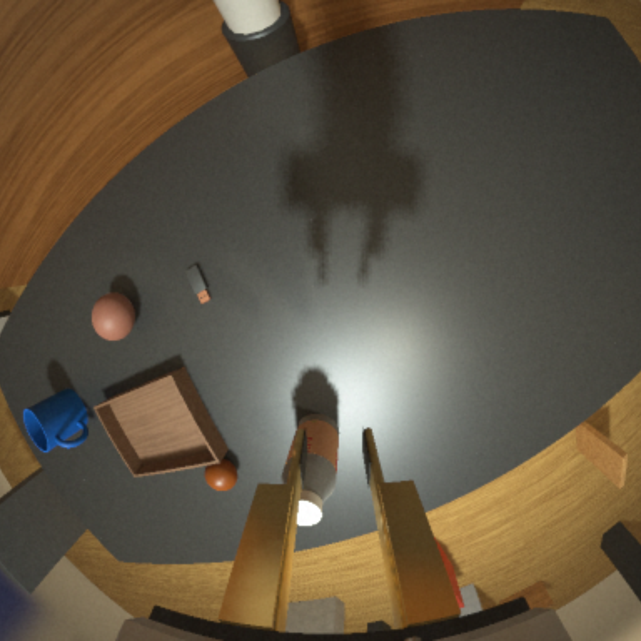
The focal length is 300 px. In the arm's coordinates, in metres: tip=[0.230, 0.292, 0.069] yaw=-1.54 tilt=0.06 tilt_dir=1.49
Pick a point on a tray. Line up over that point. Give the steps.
Tray: pixel (162, 426)
Spot straight below the gripper: (341, 359)
Offset right in the image ≈ -0.239 m
Offset up in the image ≈ -0.100 m
Image right, in the arm's axes = (cos(yaw), sin(yaw)) = (cos(-1.54), sin(-1.54)) = (0.031, -1.000)
Image up, in the arm's axes = (-sin(yaw), cos(yaw)) = (1.000, 0.031)
Move = offset right × image right + offset up × image up = -0.239 × (0.031, -1.000) + (-0.100) × (1.000, 0.031) = (-0.107, 0.236) m
New position = tip + move = (0.230, 0.292) + (-0.107, 0.236) = (0.123, 0.528) m
Distance to move = √((-0.107)² + 0.236²) = 0.259 m
Lined up to begin with (within 0.02 m)? 0.259 ≥ 0.02, so no
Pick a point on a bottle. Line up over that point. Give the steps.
Bottle: pixel (316, 466)
Spot straight below the gripper: (341, 359)
Offset right in the image ≈ -0.019 m
Offset up in the image ≈ -0.066 m
Image right, in the arm's axes = (cos(yaw), sin(yaw)) = (cos(-1.54), sin(-1.54)) = (0.031, -1.000)
Image up, in the arm's axes = (-sin(yaw), cos(yaw)) = (1.000, 0.031)
Move = offset right × image right + offset up × image up = -0.019 × (0.031, -1.000) + (-0.066) × (1.000, 0.031) = (-0.067, 0.017) m
New position = tip + move = (0.230, 0.292) + (-0.067, 0.017) = (0.163, 0.309) m
Distance to move = √((-0.067)² + 0.017²) = 0.069 m
Lined up to begin with (within 0.02 m)? 0.069 ≥ 0.02, so no
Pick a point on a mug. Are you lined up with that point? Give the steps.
Mug: pixel (57, 421)
Spot straight below the gripper: (341, 359)
Offset right in the image ≈ -0.412 m
Offset up in the image ≈ -0.094 m
Image right, in the arm's axes = (cos(yaw), sin(yaw)) = (cos(-1.54), sin(-1.54)) = (0.031, -1.000)
Image up, in the arm's axes = (-sin(yaw), cos(yaw)) = (1.000, 0.031)
Move = offset right × image right + offset up × image up = -0.412 × (0.031, -1.000) + (-0.094) × (1.000, 0.031) = (-0.107, 0.409) m
New position = tip + move = (0.230, 0.292) + (-0.107, 0.409) = (0.123, 0.701) m
Distance to move = √((-0.107)² + 0.409²) = 0.423 m
Lined up (within 0.02 m)? 0.423 ≥ 0.02, so no
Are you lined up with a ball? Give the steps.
Ball: pixel (221, 474)
Spot straight below the gripper: (341, 359)
Offset right in the image ≈ -0.143 m
Offset up in the image ≈ -0.138 m
Image right, in the arm's axes = (cos(yaw), sin(yaw)) = (cos(-1.54), sin(-1.54)) = (0.031, -1.000)
Image up, in the arm's axes = (-sin(yaw), cos(yaw)) = (1.000, 0.031)
Move = offset right × image right + offset up × image up = -0.143 × (0.031, -1.000) + (-0.138) × (1.000, 0.031) = (-0.142, 0.139) m
New position = tip + move = (0.230, 0.292) + (-0.142, 0.139) = (0.088, 0.431) m
Distance to move = √((-0.142)² + 0.139²) = 0.199 m
Lined up (within 0.02 m)? 0.199 ≥ 0.02, so no
